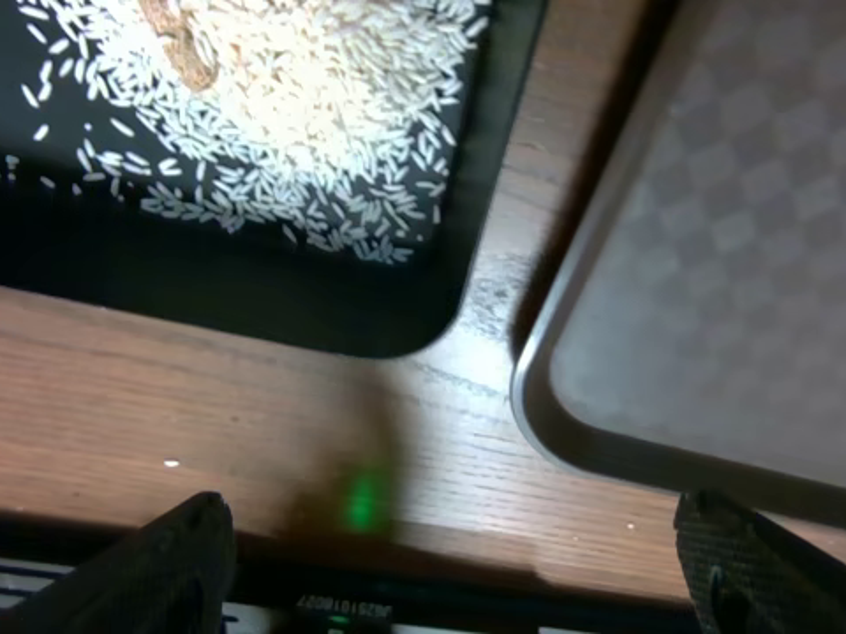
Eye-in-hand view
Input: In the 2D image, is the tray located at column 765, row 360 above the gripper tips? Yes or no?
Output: Yes.
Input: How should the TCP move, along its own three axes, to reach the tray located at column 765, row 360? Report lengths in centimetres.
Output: Move the gripper 11.7 centimetres right, 3.4 centimetres down and 11.1 centimetres forward.
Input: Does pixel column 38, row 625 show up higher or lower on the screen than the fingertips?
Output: Pixel column 38, row 625 is lower in the camera image.
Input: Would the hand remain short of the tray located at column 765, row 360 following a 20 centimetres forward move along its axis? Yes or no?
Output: no
